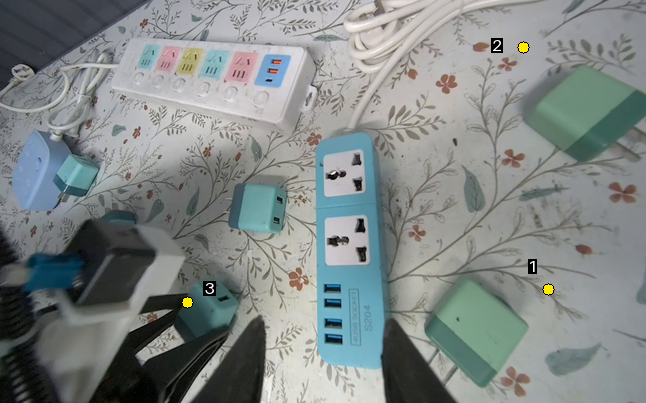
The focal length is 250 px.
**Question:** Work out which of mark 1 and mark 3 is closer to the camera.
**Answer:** Mark 1 is nearer the lens.

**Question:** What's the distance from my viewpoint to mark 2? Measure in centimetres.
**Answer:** It's about 19.9 cm away.

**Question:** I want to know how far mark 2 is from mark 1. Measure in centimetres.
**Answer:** Around 17.4 cm, point to point.

